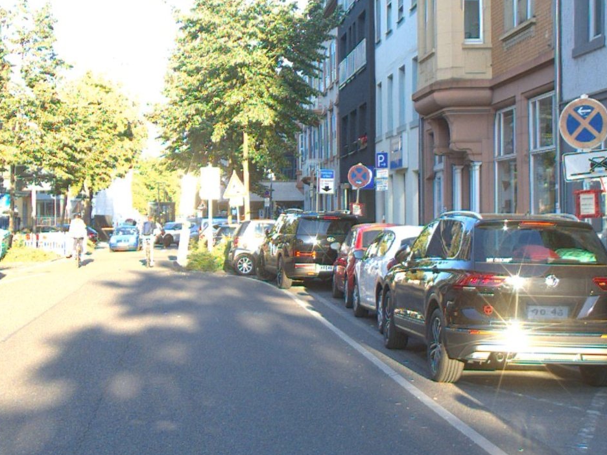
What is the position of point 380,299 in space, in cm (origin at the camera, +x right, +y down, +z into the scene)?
(111, 100, 1541)

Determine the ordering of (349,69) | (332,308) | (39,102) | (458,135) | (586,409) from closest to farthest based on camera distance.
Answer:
(586,409)
(332,308)
(458,135)
(39,102)
(349,69)

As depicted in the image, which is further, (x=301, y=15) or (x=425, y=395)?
(x=301, y=15)

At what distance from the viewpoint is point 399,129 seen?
35951mm

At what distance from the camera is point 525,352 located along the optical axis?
9.86 metres

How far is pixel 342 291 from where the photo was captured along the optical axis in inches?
836

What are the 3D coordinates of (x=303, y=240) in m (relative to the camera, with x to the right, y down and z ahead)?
(0.00, 0.28, 23.18)

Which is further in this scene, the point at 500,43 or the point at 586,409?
the point at 500,43

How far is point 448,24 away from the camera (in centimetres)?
2492

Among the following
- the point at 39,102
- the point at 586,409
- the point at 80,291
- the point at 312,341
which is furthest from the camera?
the point at 39,102

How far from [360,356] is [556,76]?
1006cm

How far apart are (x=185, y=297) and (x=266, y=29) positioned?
52.5ft

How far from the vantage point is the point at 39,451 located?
7135 mm

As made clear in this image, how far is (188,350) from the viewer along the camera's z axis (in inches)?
511

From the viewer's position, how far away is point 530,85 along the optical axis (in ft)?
73.3

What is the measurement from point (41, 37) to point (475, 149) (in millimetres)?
24001

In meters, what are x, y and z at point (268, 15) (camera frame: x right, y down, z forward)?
(-1.15, -6.62, 34.30)

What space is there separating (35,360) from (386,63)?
2818cm

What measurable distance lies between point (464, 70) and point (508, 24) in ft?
5.22

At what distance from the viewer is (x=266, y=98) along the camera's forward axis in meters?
34.5

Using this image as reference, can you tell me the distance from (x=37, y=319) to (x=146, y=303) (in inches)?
131

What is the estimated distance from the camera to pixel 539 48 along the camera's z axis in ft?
71.3

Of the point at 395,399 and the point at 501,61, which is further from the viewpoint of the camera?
the point at 501,61
